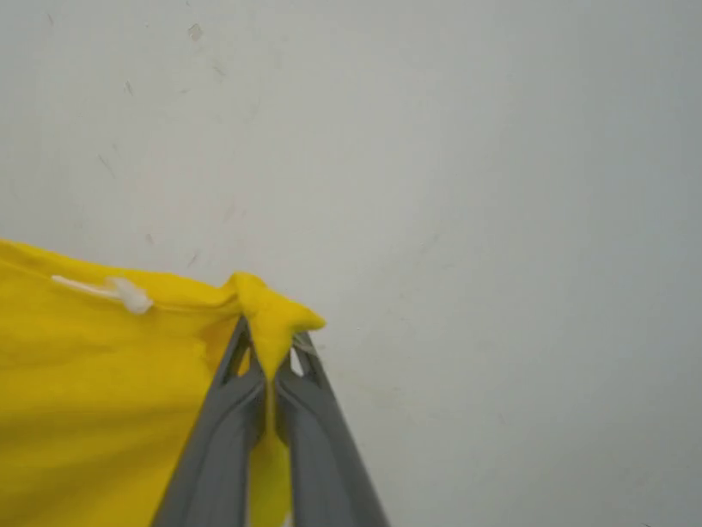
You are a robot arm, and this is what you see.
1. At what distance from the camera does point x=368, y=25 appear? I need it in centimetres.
roughly 43.1 cm
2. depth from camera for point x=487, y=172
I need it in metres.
roughly 0.461 m
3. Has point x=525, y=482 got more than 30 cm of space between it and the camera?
yes
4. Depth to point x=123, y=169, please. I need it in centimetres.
roughly 47.4 cm
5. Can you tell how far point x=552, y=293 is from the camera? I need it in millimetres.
roughly 491 mm
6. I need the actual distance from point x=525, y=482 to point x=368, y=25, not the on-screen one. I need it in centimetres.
roughly 55.8 cm
